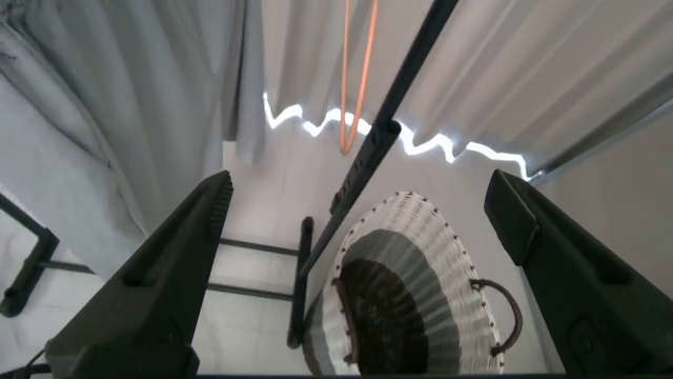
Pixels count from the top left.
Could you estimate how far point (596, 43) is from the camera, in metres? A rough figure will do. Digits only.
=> 1.05
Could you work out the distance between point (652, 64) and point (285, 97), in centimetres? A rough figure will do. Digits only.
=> 121
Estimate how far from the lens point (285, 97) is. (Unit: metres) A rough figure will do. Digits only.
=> 1.31
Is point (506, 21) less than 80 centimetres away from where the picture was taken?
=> No.
